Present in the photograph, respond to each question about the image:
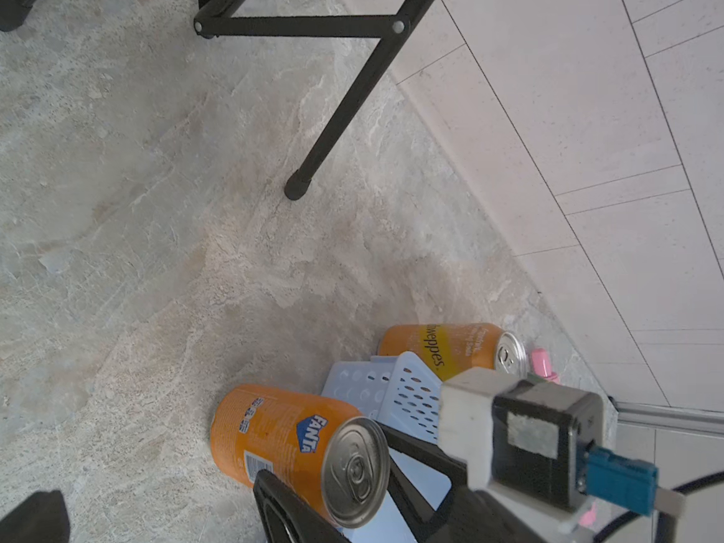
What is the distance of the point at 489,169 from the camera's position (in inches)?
23.82

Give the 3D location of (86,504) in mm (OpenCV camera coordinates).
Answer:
(-162, 130, 217)

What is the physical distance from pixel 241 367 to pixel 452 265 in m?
0.320

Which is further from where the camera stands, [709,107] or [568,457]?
[709,107]

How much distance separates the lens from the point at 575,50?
46.9cm

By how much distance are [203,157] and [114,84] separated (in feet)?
0.252

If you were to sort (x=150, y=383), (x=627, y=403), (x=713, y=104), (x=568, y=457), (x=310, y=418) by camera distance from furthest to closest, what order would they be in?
(x=627, y=403)
(x=713, y=104)
(x=150, y=383)
(x=310, y=418)
(x=568, y=457)

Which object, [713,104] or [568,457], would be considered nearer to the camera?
[568,457]

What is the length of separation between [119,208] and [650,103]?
51.4 centimetres

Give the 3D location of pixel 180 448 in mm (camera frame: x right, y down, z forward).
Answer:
(-124, 113, 265)

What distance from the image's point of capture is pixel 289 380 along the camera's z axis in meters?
0.342

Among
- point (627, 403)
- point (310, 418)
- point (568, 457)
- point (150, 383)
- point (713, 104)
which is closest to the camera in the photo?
point (568, 457)

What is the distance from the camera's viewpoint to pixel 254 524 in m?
0.303

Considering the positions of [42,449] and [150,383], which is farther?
[150,383]

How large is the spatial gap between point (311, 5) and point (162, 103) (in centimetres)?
20.7

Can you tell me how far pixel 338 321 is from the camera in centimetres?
39.2

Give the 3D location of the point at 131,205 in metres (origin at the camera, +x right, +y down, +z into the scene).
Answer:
(-0.156, -0.041, 0.253)

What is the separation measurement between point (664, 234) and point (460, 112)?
28.9cm

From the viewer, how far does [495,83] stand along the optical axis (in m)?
0.513

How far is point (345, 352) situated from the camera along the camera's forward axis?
39.5 cm

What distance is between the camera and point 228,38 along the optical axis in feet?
1.079

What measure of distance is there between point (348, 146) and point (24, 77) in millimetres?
287

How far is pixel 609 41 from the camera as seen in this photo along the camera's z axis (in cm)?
45.7
